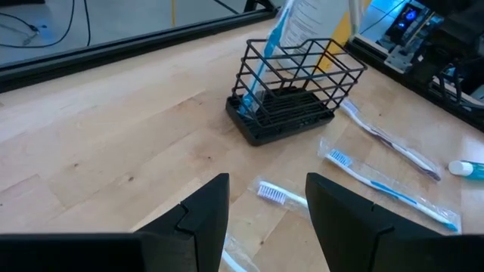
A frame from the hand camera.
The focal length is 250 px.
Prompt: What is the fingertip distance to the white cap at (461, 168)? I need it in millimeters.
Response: That's about 424 millimeters.

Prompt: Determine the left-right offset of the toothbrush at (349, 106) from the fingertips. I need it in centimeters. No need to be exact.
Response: Around 17 centimeters to the right.

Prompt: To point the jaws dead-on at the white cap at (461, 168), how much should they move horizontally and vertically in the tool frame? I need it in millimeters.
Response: Move the gripper 327 millimeters to the right and 118 millimeters down.

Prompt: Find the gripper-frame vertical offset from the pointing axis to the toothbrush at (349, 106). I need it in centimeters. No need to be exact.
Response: Go 4 centimeters down.

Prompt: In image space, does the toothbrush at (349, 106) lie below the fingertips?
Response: No.

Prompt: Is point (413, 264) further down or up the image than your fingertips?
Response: Point (413, 264) is further down in the image.

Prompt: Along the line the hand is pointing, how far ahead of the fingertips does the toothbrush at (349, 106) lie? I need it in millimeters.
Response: Roughly 311 millimeters ahead of the tips.

